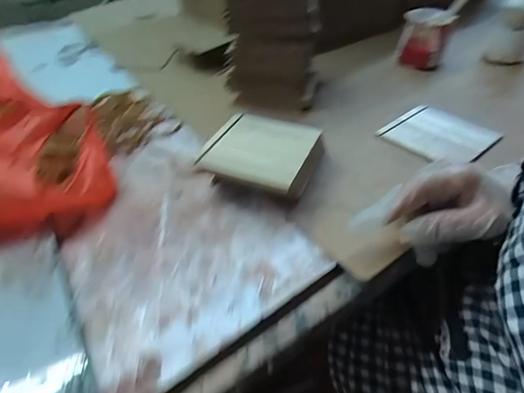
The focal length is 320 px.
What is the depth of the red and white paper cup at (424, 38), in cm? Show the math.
Opposite edges: (433, 7), (417, 69)
Real span ≈ 11.0 cm
Span in pixels = sqrt((433 - 417)^2 + (69 - 7)^2) = 64 px
Depth = focal length * real span / span in pixels = 320 * 11.0 / 64 = 55.0 cm
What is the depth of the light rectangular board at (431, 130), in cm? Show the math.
Opposite edges: (377, 132), (502, 137)
Real span ≈ 16.2 cm
Span in pixels = sqrt((502 - 377)^2 + (137 - 132)^2) = 125 px
Depth = focal length * real span / span in pixels = 320 * 16.2 / 125 = 41.5 cm
